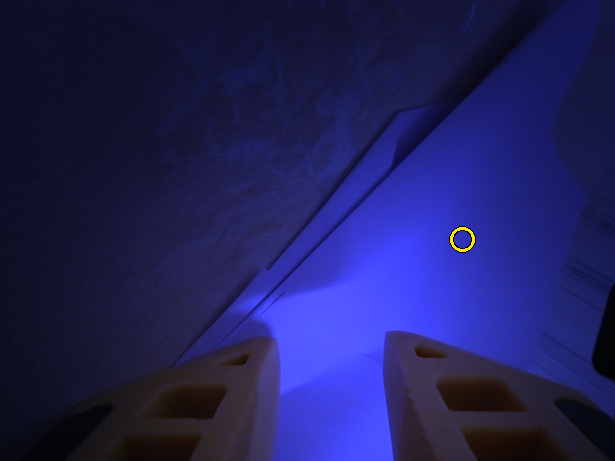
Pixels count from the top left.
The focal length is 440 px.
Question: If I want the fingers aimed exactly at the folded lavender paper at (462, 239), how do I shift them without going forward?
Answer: Right: 4.1 centimeters and up: 0.2 centimeters

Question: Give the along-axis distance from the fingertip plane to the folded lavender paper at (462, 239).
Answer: 4.3 centimeters

